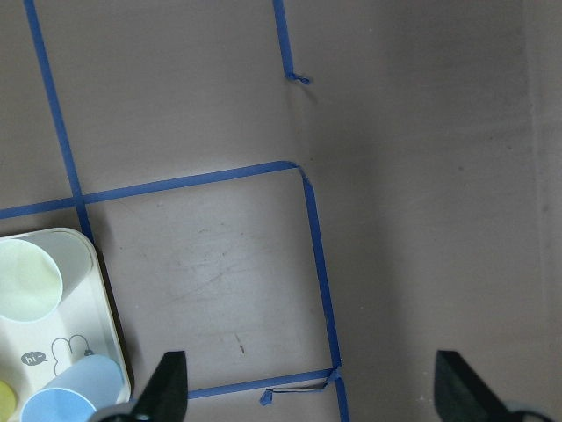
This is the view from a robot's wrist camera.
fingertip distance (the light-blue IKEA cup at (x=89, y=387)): 0.32 m
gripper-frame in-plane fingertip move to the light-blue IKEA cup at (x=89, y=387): left 0.20 m and down 0.14 m
